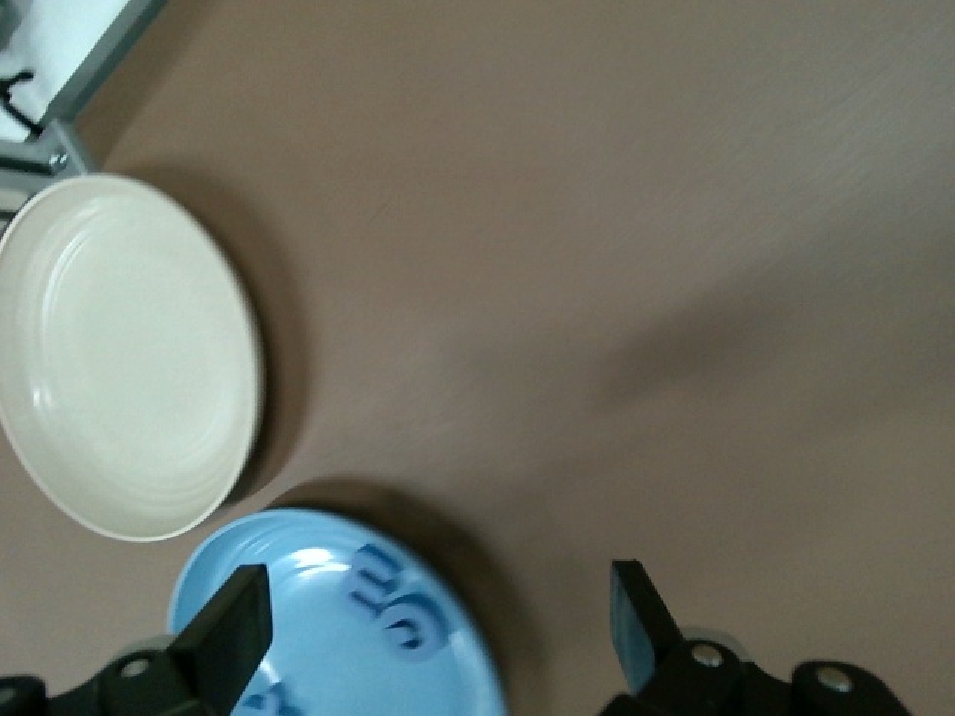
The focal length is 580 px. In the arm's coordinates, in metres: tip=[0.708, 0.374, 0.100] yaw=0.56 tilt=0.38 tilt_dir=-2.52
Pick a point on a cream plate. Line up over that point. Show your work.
Cream plate: at (130, 366)
Going straight down, the gripper lands at: (537, 466)
Offset right in the picture ≈ -0.235 m
Offset up in the picture ≈ 0.035 m
Picture right, in the arm's axes = (cos(yaw), sin(yaw)) = (cos(0.56), sin(0.56)) = (0.847, 0.531)
Picture up, in the arm's axes = (-sin(yaw), cos(yaw)) = (-0.531, 0.847)
Move = offset right * picture right + offset up * picture up = -0.235 * (0.847, 0.531) + 0.035 * (-0.531, 0.847) = (-0.218, -0.095) m
New position = tip + move = (0.708, 0.374) + (-0.218, -0.095) = (0.490, 0.279) m
Length of the move = sqrt((-0.218)^2 + (-0.095)^2) = 0.238 m
Lined up before the move (within 0.02 m)? 0.238 >= 0.02, so no
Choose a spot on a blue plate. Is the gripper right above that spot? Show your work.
Blue plate: at (373, 640)
Going straight down, the gripper lands at: (537, 466)
Offset right in the picture ≈ -0.083 m
Offset up in the picture ≈ -0.099 m
Picture right, in the arm's axes = (cos(yaw), sin(yaw)) = (cos(0.56), sin(0.56)) = (0.847, 0.531)
Picture up, in the arm's axes = (-sin(yaw), cos(yaw)) = (-0.531, 0.847)
Move = offset right * picture right + offset up * picture up = -0.083 * (0.847, 0.531) + (-0.099) * (-0.531, 0.847) = (-0.018, -0.128) m
New position = tip + move = (0.708, 0.374) + (-0.018, -0.128) = (0.690, 0.246) m
Length of the move = sqrt((-0.018)^2 + (-0.128)^2) = 0.129 m
Lined up (within 0.02 m)? 0.129 >= 0.02, so no
